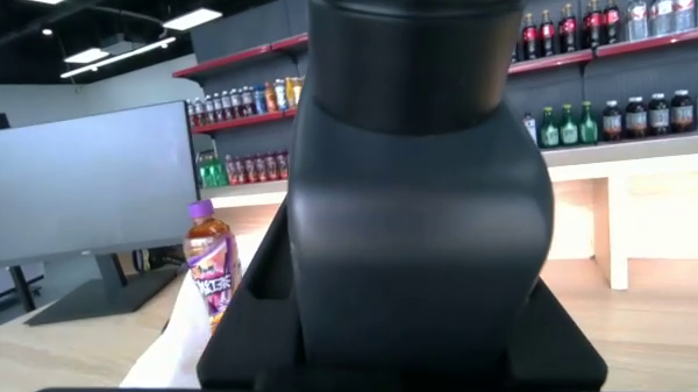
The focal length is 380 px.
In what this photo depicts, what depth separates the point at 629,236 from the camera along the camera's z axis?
1.873 feet

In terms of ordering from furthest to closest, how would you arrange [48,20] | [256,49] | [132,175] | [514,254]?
[48,20] → [256,49] → [132,175] → [514,254]

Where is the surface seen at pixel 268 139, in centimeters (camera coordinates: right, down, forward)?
(-49.9, -35.2, 239.1)

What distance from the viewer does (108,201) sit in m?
0.795

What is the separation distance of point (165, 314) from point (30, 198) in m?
0.385

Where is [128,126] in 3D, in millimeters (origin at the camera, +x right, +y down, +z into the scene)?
(-426, -135, 747)

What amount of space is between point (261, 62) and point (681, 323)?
2339mm

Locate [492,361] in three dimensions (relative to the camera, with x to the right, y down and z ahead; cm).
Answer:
(2.7, 3.0, 7.0)

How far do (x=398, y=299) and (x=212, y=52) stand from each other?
9.040ft

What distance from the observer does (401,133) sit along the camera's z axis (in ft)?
0.194

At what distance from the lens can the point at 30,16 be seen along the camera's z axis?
12.967 ft

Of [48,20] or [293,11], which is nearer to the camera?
[293,11]

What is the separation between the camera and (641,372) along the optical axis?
38.6 centimetres

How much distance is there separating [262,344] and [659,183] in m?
0.650

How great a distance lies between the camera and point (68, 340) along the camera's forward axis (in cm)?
69.5

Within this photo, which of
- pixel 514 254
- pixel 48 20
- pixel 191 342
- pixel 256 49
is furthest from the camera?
pixel 48 20

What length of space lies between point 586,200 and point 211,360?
0.649 m

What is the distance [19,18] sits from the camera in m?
3.950

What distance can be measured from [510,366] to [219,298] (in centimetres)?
48.2

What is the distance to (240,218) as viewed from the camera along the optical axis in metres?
0.891

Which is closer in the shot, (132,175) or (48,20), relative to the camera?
(132,175)

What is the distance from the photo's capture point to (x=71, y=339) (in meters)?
0.698

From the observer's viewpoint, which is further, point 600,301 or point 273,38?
point 273,38
